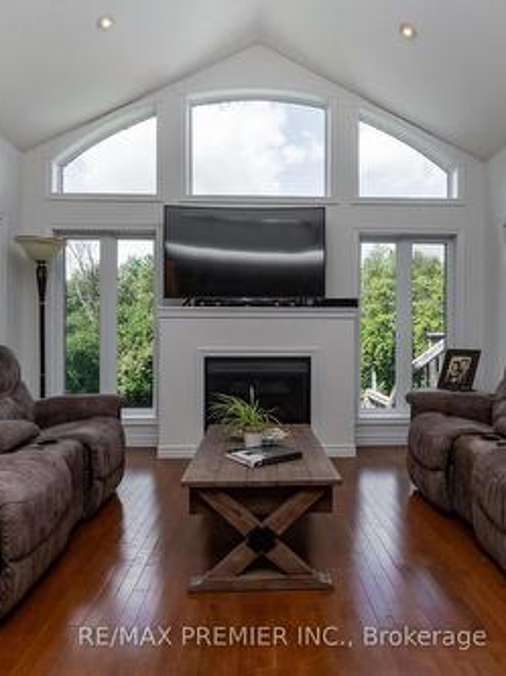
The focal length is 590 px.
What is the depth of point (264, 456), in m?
2.811
